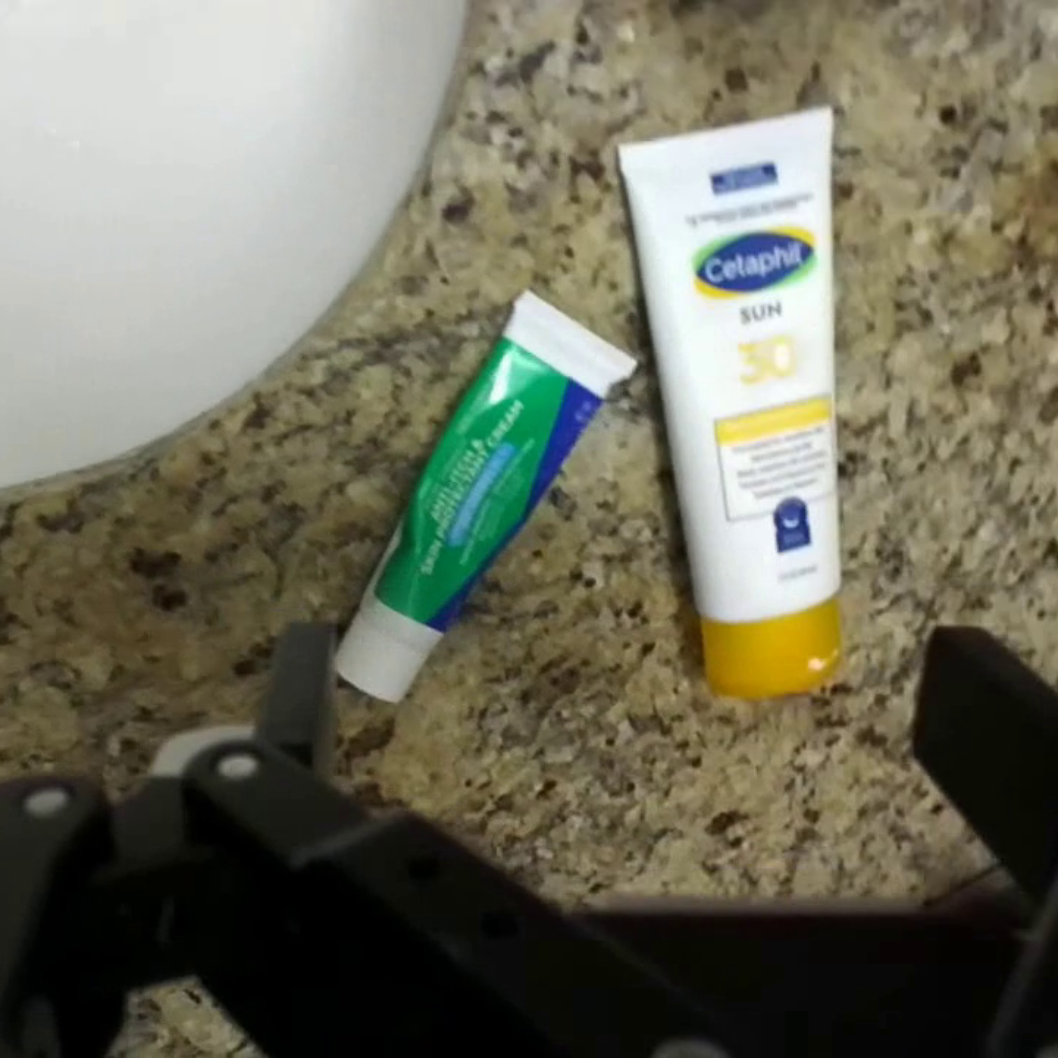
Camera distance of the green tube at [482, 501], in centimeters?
Maybe 29.3 centimeters.
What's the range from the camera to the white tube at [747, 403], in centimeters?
Its depth is about 29.3 centimeters.
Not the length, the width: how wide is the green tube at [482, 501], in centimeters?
About 3.2 centimeters.
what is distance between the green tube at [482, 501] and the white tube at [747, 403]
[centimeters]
That's roughly 7.7 centimeters.
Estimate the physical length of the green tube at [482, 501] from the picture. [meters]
It's 0.115 meters long.
